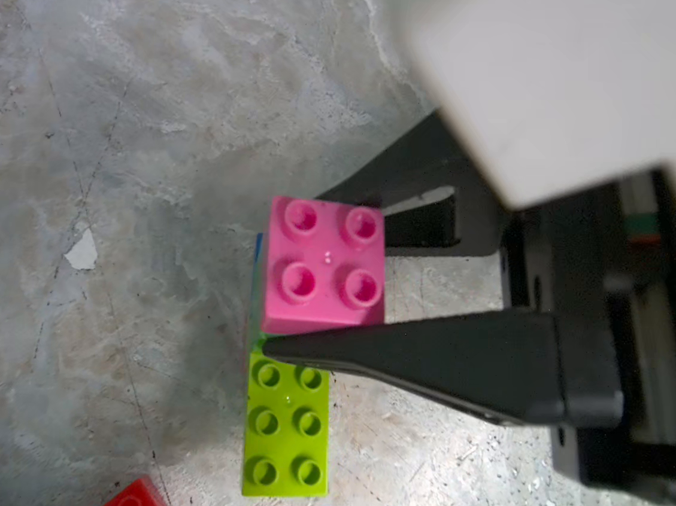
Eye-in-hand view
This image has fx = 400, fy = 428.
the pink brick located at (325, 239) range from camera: 109mm
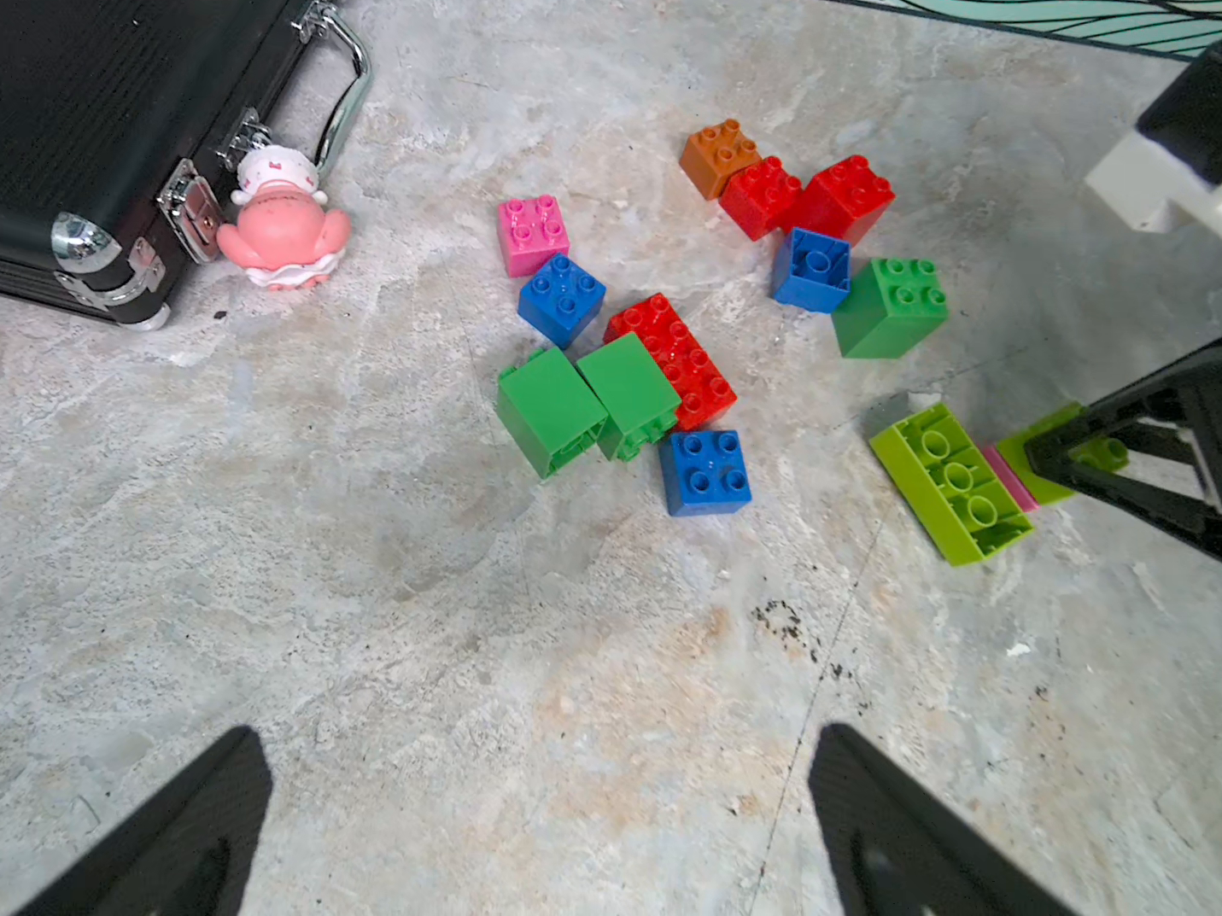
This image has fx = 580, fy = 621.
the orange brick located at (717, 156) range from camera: 324mm
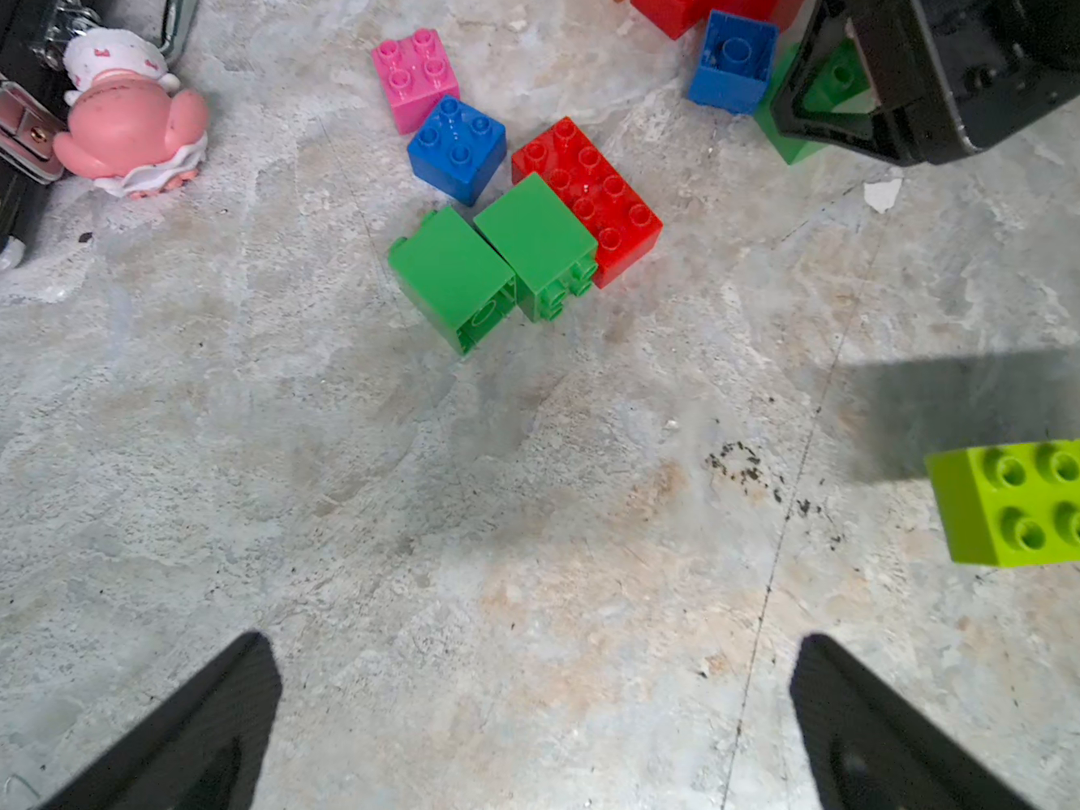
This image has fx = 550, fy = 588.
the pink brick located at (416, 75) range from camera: 244mm
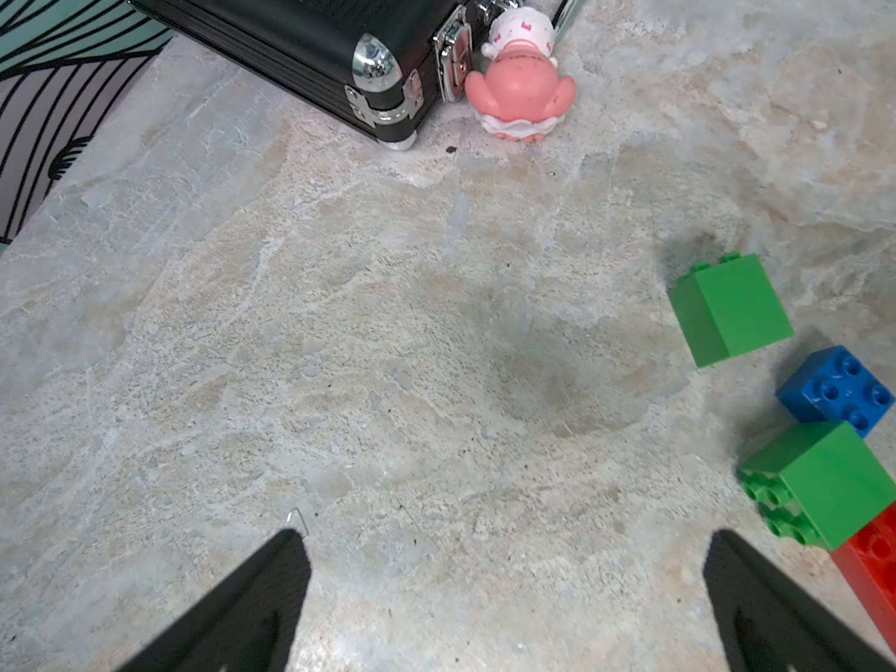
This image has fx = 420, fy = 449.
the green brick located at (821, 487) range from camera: 171mm
